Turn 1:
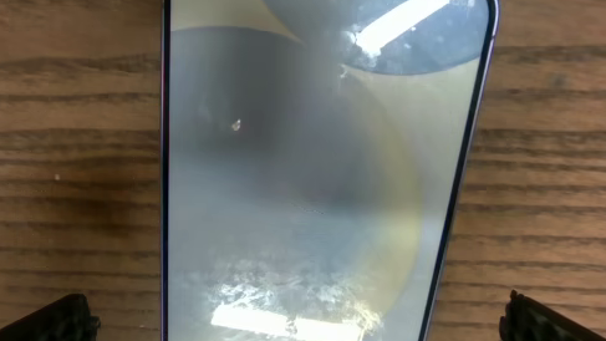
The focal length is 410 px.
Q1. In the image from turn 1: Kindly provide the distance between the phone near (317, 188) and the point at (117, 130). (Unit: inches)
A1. 2.1 inches.

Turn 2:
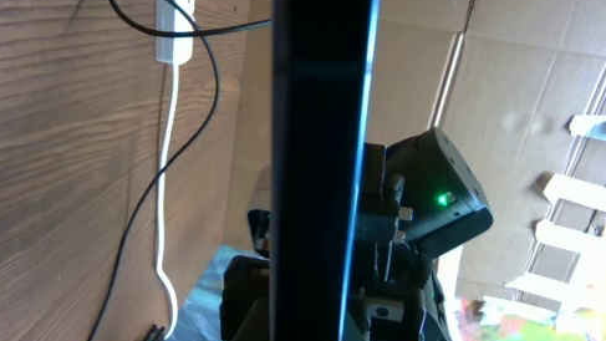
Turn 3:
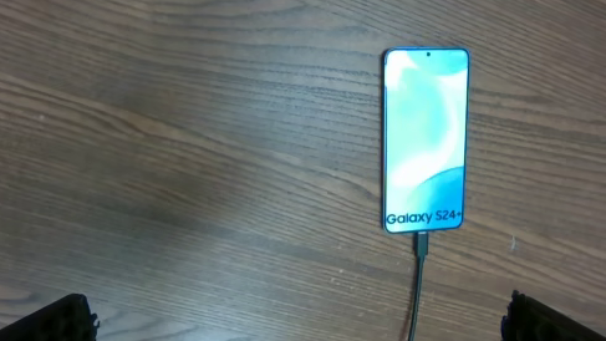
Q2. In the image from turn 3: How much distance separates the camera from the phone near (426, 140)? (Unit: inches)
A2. 13.8 inches.

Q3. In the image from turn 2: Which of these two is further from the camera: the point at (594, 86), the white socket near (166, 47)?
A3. The point at (594, 86).

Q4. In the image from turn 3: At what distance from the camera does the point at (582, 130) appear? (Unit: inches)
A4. 15.3 inches.

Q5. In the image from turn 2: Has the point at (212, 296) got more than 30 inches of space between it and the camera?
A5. Yes.

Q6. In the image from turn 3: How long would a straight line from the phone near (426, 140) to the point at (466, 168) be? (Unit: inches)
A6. 1.9 inches.

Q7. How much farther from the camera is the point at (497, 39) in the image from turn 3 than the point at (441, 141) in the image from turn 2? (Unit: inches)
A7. 4.3 inches.

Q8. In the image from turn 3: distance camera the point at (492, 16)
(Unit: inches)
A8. 13.9 inches.

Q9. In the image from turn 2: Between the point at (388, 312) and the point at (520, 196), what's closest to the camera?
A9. The point at (388, 312).

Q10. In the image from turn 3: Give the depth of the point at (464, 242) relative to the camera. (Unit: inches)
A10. 15.0 inches.

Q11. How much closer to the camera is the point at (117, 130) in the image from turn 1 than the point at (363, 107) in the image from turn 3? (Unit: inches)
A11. 9.4 inches.

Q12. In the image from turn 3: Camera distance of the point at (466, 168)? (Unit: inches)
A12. 14.2 inches.

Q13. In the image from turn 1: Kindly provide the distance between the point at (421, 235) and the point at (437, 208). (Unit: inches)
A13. 0.3 inches.

